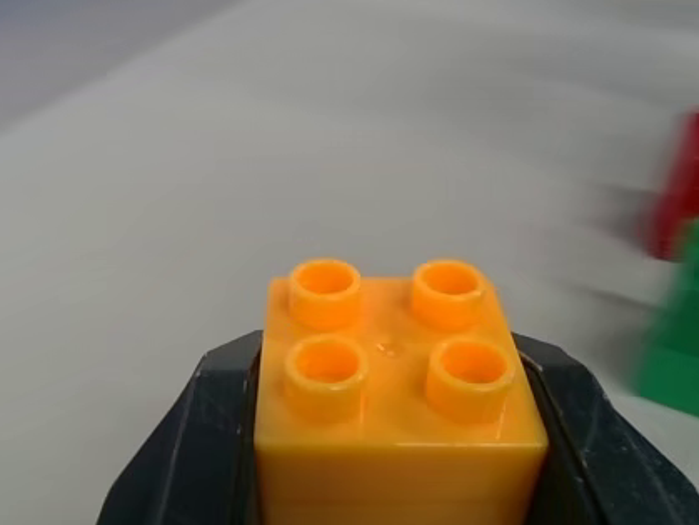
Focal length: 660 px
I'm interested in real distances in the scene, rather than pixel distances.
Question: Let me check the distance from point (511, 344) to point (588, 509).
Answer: 0.9in.

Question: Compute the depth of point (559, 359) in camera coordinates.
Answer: 3.2in.

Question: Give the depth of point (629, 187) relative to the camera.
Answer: 9.6in.

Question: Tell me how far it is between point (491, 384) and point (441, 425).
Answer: 0.3in.

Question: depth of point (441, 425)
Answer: 2.8in.

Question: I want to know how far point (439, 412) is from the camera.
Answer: 2.8in.

